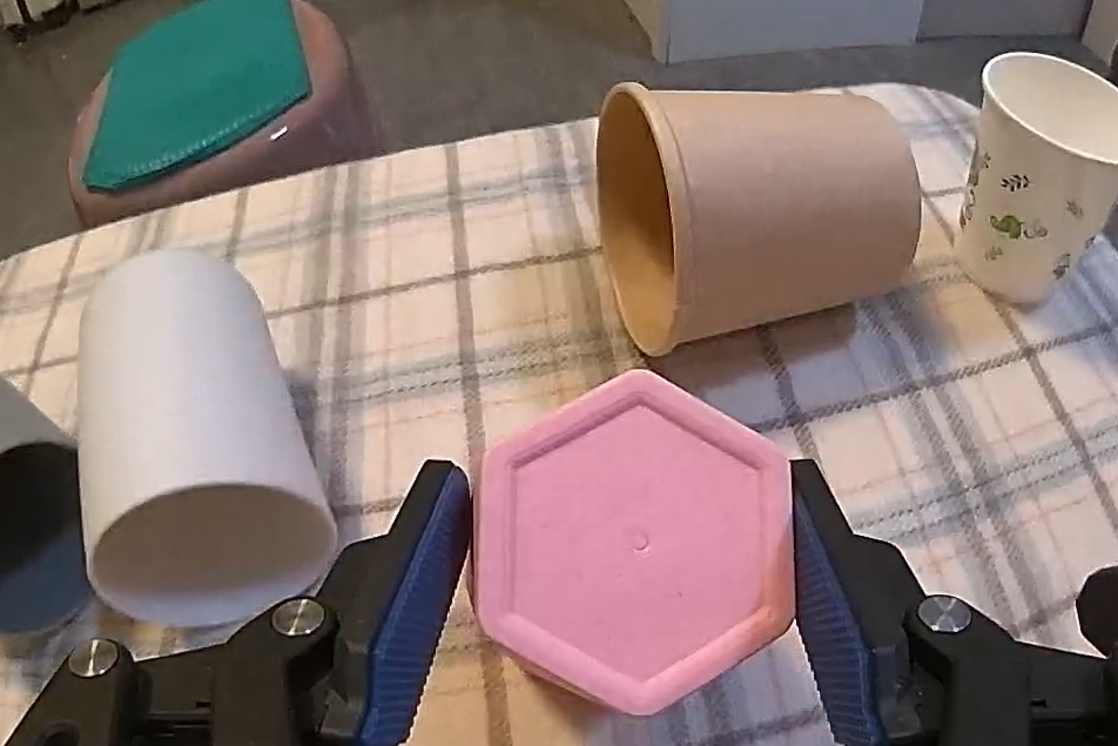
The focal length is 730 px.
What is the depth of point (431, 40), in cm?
152.3
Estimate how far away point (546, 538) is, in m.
0.099
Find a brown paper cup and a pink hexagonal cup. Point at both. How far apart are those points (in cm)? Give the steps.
Brown paper cup: pixel (738, 208), depth ~ 19.6 cm
Pink hexagonal cup: pixel (633, 526), depth ~ 10.0 cm
Difference across the image ~ 6.5 cm
Depth difference = 19.6 - 10.0 = 9.6 cm
Straight-line distance = sqrt(difference across the image**2 + depth difference**2) = sqrt(6.5**2 + 9.6**2) = 11.6 cm
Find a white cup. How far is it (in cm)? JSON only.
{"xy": [1064, 176], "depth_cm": 20.8}
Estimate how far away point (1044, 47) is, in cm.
152.1
